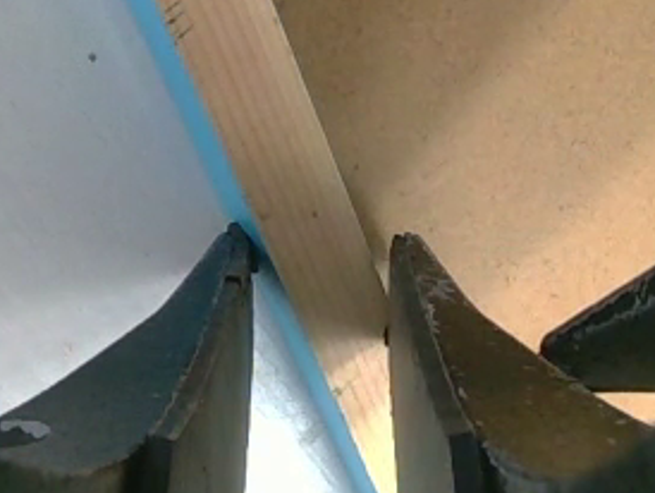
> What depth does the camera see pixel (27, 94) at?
13.1 cm
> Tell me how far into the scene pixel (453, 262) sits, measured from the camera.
16.3 cm
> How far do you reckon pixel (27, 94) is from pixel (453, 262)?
7.5 cm
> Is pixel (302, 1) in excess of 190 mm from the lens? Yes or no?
no
